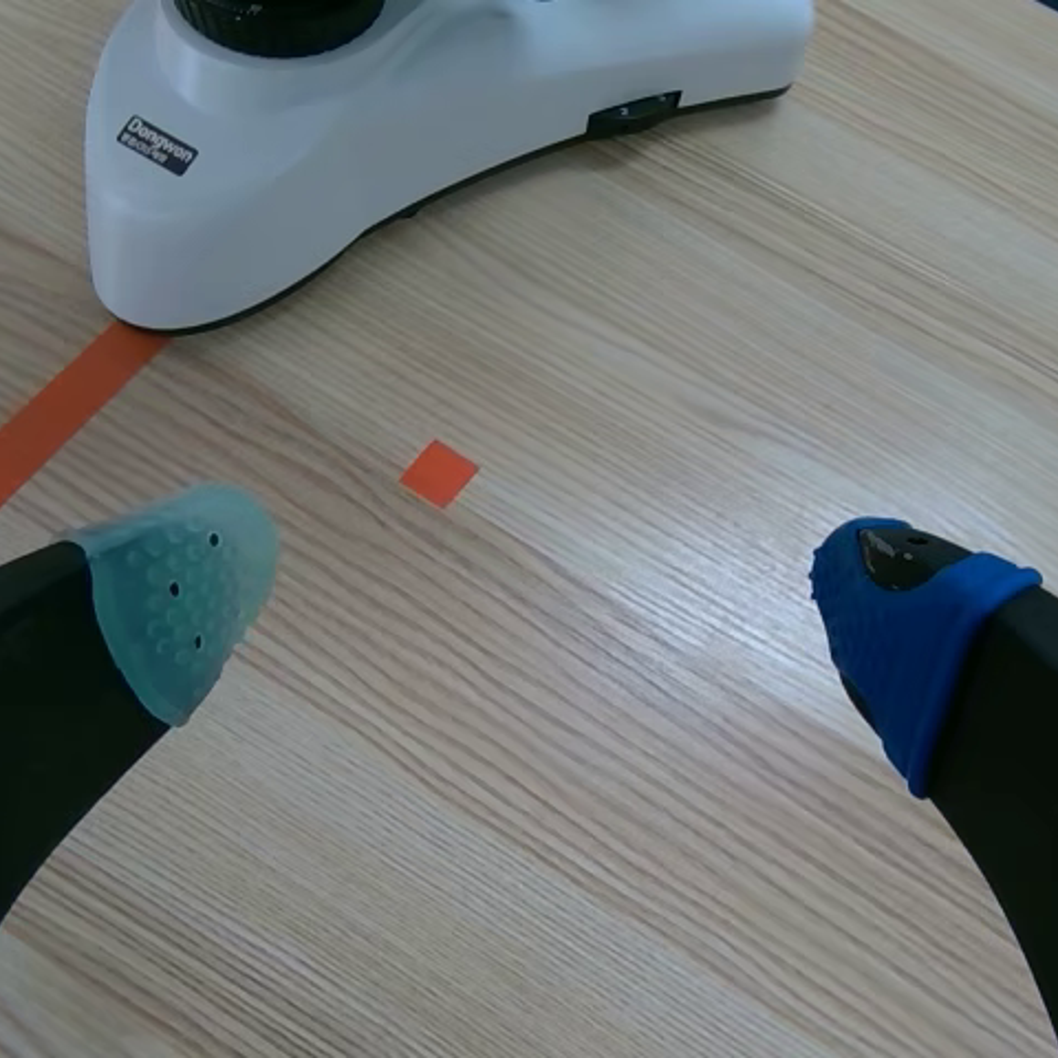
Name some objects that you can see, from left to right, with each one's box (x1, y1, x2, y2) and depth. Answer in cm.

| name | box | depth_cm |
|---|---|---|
| white microscope base | [86, 0, 813, 333] | 25.6 |
| orange tape square | [401, 441, 478, 509] | 29.2 |

